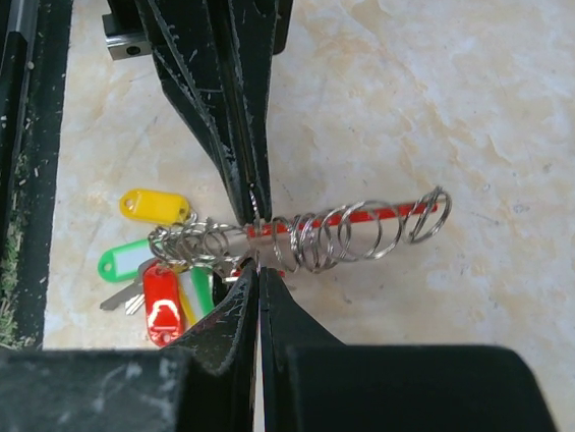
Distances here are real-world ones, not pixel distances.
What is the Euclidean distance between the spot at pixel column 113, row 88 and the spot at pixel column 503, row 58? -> 29.6 centimetres
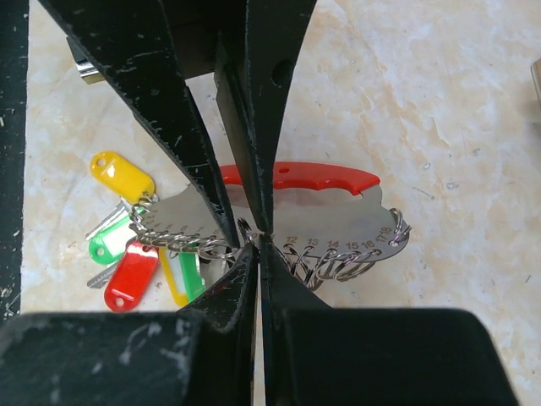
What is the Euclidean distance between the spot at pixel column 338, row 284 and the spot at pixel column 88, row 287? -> 16.7 centimetres
